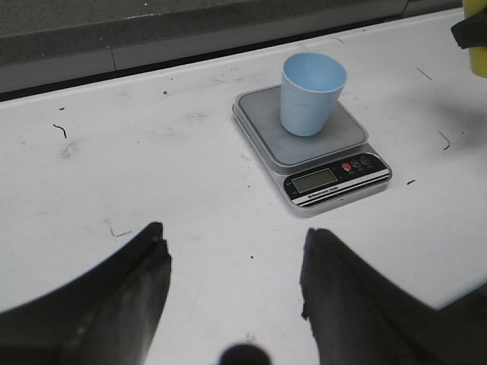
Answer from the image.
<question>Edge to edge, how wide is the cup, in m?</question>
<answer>0.065 m.</answer>
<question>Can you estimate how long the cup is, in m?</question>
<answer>0.100 m.</answer>
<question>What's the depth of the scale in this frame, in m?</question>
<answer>0.467 m.</answer>
